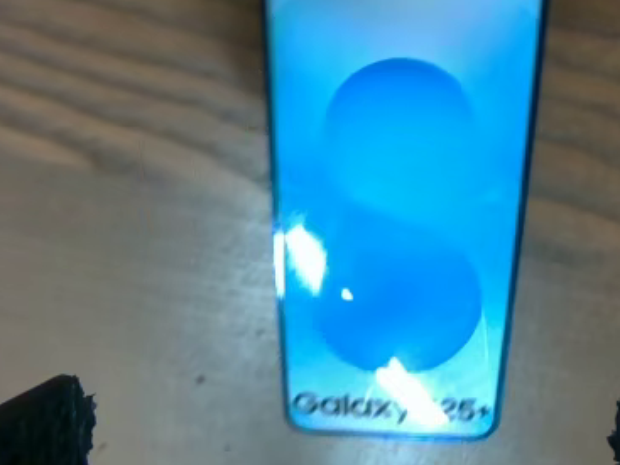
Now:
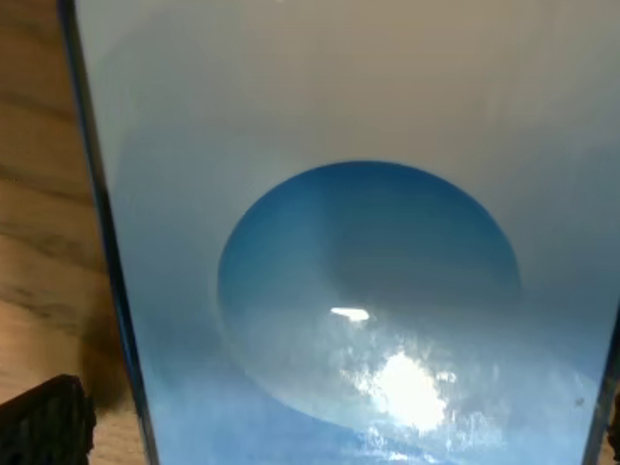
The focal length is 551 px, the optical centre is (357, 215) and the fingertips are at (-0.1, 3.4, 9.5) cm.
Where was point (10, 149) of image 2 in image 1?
[217, 62]
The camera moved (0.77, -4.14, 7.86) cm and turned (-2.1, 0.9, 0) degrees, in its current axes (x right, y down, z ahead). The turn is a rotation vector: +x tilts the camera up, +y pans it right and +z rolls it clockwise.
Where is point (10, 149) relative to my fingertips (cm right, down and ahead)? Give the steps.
Match in image 1: (217, 62)
Lens distortion: small
With the camera's turn undone = (217, 62) rotated by (2.1, -0.9, 0) degrees = (206, 39)
Parallax in x = 206 - 10 = 196 px
Pixels from centre = 206 - 357 = -151 px
Depth = (focal length * move right - pixels from centre * move ahead) / parallax = (551 * 0.77 - (-151) * 7.86) / 196 = (424.27 - (-1186.86)) / 196 = 1611.13 / 196 = 8.2 cm
Right of the camera = (x - centre x) * depth / focal length = (10 - 357) * 8.2 / 551 = -5.2 cm
Down from the camera = (y - centre y) * depth / focal length = (149 - 215) * 8.2 / 551 = -1.0 cm
From the fingertips = (right, down, depth) - fingertips = (-5.2, -1.0, 8.2) - (-0.1, 3.4, 9.5) = (-5.1, -4.4, -1.3) cm
If I closed now, would that point be between the fingertips? no
